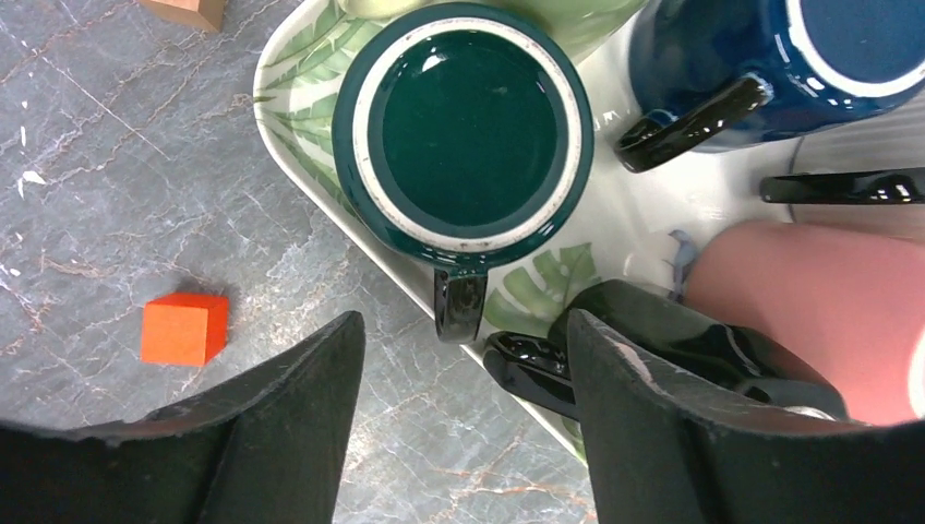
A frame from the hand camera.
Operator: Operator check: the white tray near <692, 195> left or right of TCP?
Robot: For the white tray near <692, 195>, it's right.
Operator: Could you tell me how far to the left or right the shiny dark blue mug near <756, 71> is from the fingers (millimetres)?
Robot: Roughly 103 mm to the right.
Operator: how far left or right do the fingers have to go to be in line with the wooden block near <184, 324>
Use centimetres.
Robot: Roughly 11.7 cm to the left.
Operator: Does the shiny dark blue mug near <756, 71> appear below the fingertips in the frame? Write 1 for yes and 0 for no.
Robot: 0.
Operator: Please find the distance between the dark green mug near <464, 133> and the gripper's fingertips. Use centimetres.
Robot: About 5.8 cm.
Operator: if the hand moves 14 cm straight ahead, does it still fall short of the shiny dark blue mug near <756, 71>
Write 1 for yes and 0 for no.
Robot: 0
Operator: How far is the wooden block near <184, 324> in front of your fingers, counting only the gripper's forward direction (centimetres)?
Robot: Estimated 2.5 cm.
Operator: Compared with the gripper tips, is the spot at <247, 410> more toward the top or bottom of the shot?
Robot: The spot at <247, 410> is closer to the bottom edge than the gripper tips.
